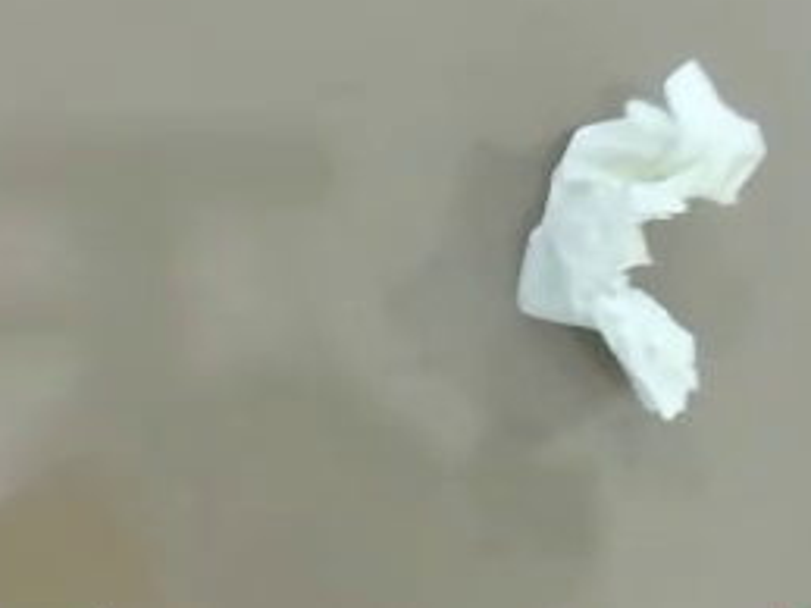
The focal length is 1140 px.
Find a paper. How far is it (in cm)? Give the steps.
Position in the image: (630, 173)
Endpoints: (605, 339), (683, 68)
Apparent size = √((683 − 605)² + (339 − 68)²) = 282 px
Real size ≈ 6.0 cm
Distance from the camera = focal length × real size / apparent size = 1140 × 6.0 / 282 = 24.3 cm
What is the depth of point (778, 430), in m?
0.28
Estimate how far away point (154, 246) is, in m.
0.25
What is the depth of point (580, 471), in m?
0.27
